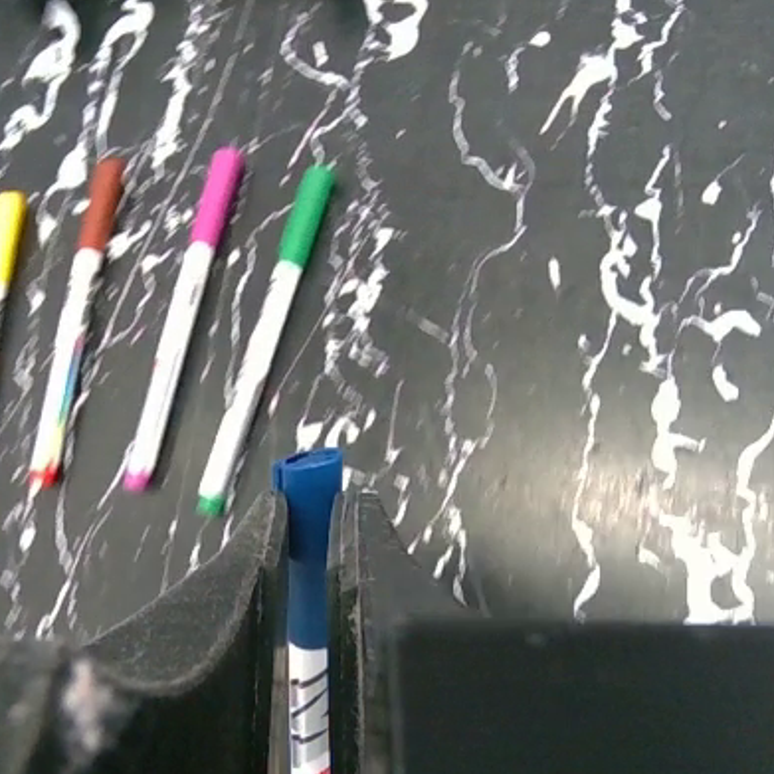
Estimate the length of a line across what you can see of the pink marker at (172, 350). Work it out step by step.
Actual size: about 14.3 cm
Endpoints: (131, 489), (232, 149)
Size in the image = sqrt((232 - 131)^2 + (489 - 149)^2) = 355 px
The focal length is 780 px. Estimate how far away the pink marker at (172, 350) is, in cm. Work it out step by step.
Depth = focal length * actual size / size in the image = 780 * 14.3 / 355 = 31.4 cm
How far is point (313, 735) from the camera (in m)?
0.161
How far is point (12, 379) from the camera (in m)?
0.342
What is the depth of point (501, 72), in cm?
30.0
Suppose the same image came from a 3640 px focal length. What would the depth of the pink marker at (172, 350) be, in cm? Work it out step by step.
Depth = focal length * actual size / size in the image = 3640 * 14.3 / 355 = 146.6 cm
